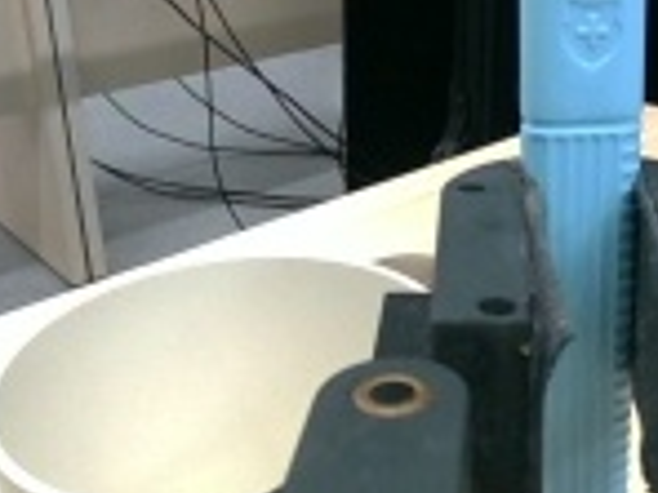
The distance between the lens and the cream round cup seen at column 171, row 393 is 20 cm.
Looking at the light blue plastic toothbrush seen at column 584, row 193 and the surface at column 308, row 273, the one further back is the surface at column 308, row 273.
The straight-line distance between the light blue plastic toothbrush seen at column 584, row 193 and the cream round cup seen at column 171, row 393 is 12 cm.
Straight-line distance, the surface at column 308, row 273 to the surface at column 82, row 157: 154 cm.
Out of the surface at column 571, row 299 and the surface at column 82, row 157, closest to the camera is the surface at column 571, row 299.
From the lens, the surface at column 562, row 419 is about 11 cm away.
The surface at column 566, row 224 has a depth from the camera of 10 cm.
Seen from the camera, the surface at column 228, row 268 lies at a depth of 20 cm.
